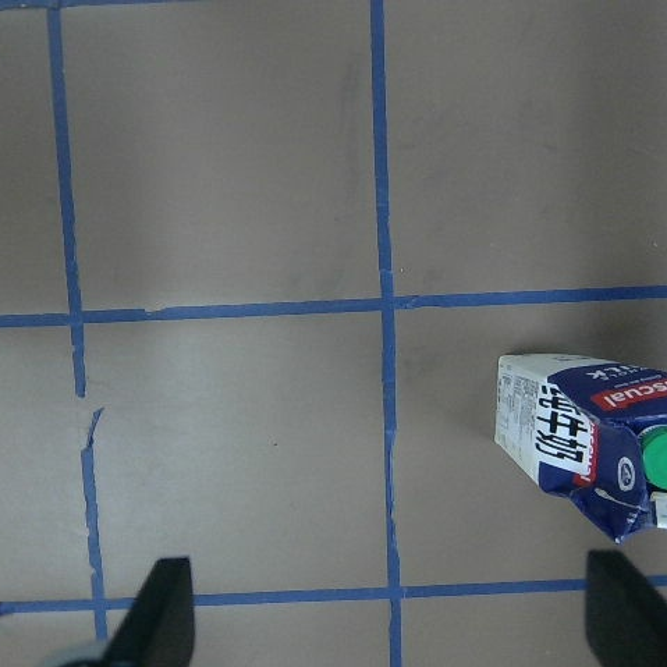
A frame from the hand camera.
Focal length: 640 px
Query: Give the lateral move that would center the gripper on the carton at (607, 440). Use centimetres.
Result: 13.5 centimetres right
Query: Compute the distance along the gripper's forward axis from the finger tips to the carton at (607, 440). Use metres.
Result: around 0.190 metres
